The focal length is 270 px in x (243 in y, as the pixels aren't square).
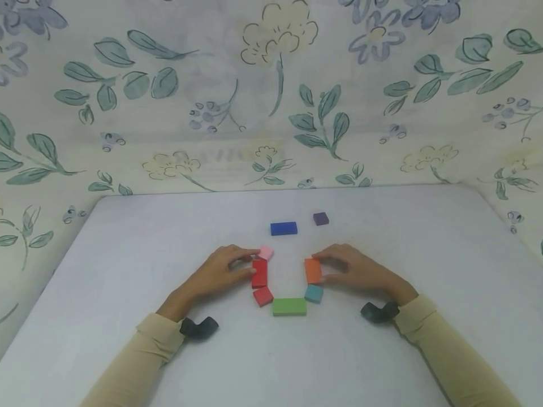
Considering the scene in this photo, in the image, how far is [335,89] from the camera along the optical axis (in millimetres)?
529

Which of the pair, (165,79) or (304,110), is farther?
(304,110)

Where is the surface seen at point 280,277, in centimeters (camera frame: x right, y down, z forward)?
(1.8, 16.2, 54.4)

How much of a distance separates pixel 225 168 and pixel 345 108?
1.032ft

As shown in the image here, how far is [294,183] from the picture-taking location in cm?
72.0

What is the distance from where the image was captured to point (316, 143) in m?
0.625

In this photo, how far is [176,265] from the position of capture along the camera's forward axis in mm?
572

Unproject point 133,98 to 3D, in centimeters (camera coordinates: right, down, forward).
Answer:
(-25.8, -21.8, 52.2)

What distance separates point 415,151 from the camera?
0.641 metres

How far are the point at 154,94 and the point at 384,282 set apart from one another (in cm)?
56.8

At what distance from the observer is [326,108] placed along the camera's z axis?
21.95 inches

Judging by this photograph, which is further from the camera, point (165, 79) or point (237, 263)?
point (237, 263)

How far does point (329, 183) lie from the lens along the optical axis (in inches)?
28.59

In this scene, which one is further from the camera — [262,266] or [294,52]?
[262,266]

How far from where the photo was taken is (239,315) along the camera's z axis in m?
0.495

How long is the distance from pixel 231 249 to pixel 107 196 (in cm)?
40.1

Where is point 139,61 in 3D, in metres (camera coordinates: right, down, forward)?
(-0.223, -0.266, 0.471)

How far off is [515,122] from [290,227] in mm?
521

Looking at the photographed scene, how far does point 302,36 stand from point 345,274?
47.1cm

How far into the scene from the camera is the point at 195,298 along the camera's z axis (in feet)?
1.579

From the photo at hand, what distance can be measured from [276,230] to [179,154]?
29.2cm

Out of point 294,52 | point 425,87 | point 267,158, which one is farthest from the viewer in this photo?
point 267,158

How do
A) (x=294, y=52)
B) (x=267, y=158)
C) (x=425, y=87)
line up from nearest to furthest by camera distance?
(x=294, y=52), (x=425, y=87), (x=267, y=158)
